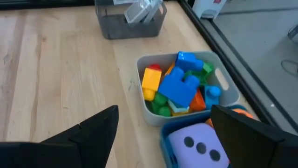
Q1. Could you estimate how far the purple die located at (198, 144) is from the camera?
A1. That's 23.6 cm.

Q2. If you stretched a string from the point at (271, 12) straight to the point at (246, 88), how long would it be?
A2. Estimated: 289.1 cm.

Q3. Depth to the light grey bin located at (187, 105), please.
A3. Somewhere near 27.2 cm.

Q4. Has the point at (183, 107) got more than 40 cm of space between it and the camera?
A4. No.

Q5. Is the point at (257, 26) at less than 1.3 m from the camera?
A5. No.

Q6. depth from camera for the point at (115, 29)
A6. Somewhere near 43.1 cm.

